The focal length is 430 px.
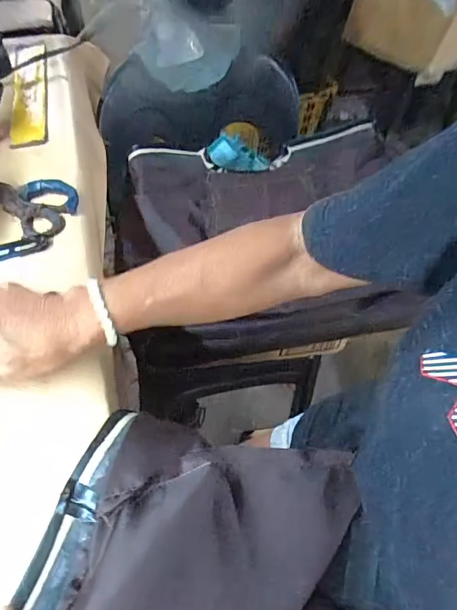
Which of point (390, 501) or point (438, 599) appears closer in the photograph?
point (438, 599)

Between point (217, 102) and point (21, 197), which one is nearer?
point (21, 197)

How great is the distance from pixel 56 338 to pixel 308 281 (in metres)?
0.202

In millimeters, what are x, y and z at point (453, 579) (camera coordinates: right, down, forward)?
(112, 143, 227)

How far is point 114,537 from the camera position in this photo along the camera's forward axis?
9.79 inches

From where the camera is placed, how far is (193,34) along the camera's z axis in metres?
0.779

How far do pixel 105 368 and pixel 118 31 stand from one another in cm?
68.0

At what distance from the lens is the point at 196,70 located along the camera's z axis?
79.5 centimetres

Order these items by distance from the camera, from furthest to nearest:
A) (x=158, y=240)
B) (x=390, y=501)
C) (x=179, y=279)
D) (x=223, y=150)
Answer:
(x=223, y=150) > (x=158, y=240) > (x=179, y=279) > (x=390, y=501)

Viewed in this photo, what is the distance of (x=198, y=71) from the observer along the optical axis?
798 mm

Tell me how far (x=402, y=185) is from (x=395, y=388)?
119mm

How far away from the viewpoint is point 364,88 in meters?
2.048

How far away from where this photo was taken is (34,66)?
0.638 metres

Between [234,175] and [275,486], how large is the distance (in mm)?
520

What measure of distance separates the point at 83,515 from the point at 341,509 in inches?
8.06

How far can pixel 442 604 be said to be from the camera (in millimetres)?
234

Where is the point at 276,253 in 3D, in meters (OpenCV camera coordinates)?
(0.031, -0.035, 0.346)

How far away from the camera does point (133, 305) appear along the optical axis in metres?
0.322

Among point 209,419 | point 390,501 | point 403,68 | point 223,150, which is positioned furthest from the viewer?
point 403,68

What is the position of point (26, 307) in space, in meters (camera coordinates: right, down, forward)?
(-0.155, 0.004, 0.309)

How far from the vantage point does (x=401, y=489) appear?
26.5 centimetres

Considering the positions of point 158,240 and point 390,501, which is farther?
point 158,240

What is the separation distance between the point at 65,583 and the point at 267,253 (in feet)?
0.888
